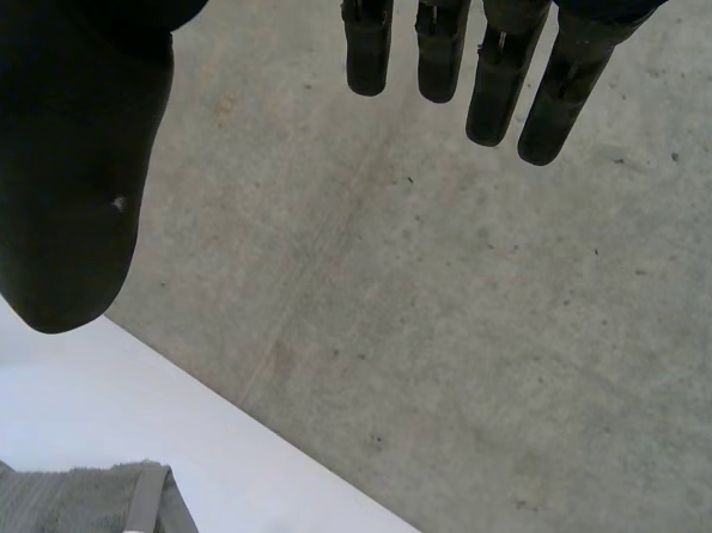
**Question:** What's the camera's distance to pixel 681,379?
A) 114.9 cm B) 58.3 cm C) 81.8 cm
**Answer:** B

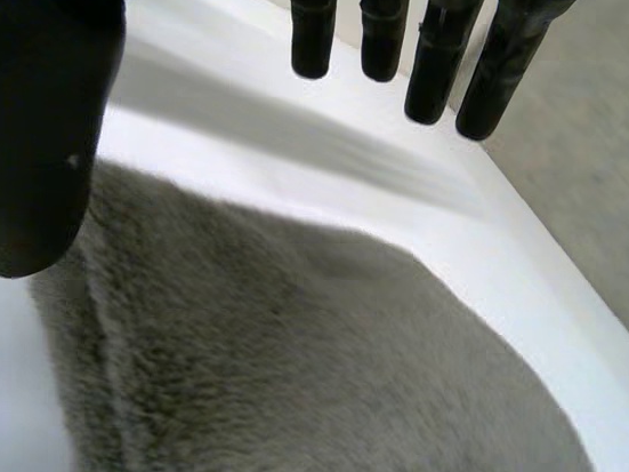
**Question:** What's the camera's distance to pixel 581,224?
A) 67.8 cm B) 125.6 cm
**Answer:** A

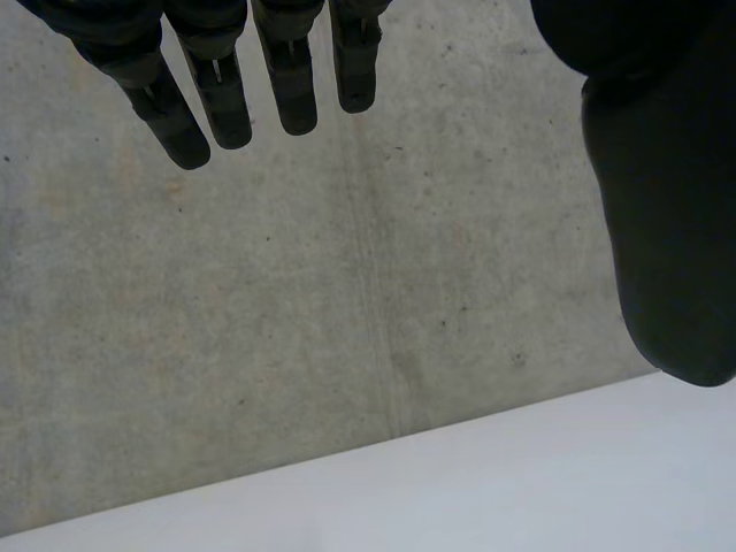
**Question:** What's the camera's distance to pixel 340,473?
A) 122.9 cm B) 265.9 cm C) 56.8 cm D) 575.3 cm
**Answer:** C

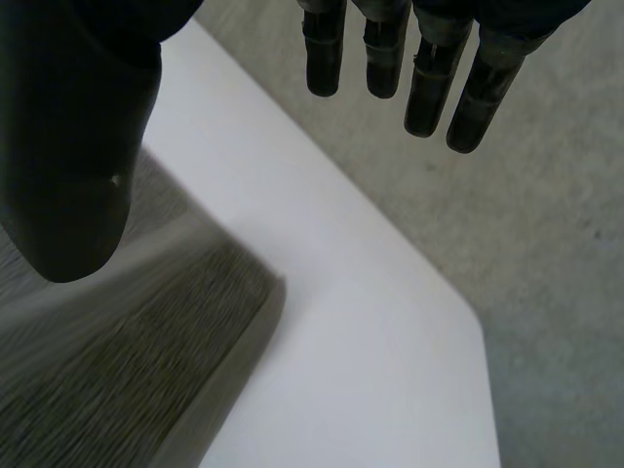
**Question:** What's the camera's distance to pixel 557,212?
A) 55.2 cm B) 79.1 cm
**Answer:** A

